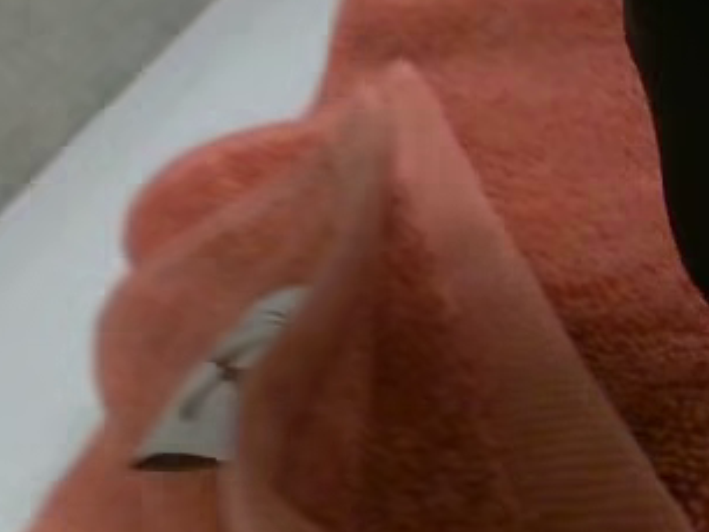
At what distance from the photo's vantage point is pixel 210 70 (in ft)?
1.971

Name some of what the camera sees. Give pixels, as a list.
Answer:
- towel (403,433)
- small white label (221,403)

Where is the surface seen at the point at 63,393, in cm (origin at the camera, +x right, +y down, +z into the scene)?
(-11.0, 4.9, 33.6)

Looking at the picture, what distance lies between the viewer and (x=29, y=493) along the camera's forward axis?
11.41 inches

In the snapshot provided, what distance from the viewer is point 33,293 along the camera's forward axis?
448mm

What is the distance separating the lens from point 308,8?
0.583 m

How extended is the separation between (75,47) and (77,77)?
2.5cm

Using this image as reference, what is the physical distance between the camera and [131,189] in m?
0.491

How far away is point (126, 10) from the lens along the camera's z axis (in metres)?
0.739

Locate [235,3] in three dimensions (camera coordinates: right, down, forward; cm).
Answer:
(-9.7, -21.5, 73.3)

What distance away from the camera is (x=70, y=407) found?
32.4cm

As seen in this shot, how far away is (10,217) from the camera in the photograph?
2.034 feet
